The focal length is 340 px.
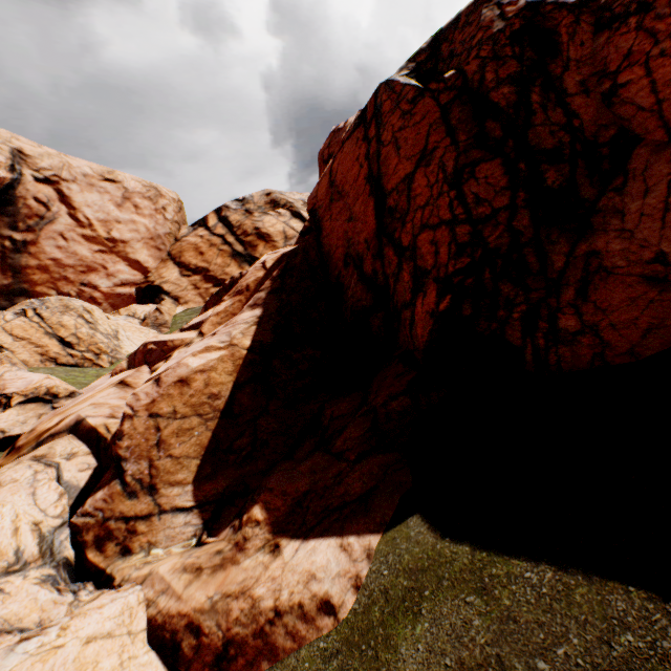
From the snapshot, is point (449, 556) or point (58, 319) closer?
point (449, 556)

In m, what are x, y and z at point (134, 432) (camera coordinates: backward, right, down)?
(-10.66, -6.38, 3.08)

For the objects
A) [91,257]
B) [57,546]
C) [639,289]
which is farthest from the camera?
[91,257]

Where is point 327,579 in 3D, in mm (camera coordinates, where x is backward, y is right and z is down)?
(-6625, -155, 4813)

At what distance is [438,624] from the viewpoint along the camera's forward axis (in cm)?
519

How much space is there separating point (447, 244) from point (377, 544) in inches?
301

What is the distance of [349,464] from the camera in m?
8.38

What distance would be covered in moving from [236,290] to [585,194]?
51.8 ft

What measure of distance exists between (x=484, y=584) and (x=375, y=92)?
1541cm

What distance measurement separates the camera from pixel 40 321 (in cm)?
2194

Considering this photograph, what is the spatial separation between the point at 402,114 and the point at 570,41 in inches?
191

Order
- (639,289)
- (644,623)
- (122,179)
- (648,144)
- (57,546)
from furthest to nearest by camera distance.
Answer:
(122,179) → (57,546) → (648,144) → (639,289) → (644,623)

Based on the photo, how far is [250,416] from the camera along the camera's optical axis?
38.2 ft

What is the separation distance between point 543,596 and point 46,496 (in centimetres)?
1294

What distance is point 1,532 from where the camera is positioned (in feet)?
28.2

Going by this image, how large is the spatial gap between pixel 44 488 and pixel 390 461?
10674 mm

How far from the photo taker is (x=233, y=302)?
1814 centimetres

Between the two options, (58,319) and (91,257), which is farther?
(91,257)

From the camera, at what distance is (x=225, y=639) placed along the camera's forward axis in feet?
21.7

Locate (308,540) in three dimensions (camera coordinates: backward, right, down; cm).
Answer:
(-742, -59, 453)

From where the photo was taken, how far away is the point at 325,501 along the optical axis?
26.2 ft

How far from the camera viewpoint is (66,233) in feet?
104

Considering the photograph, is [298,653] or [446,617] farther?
[298,653]
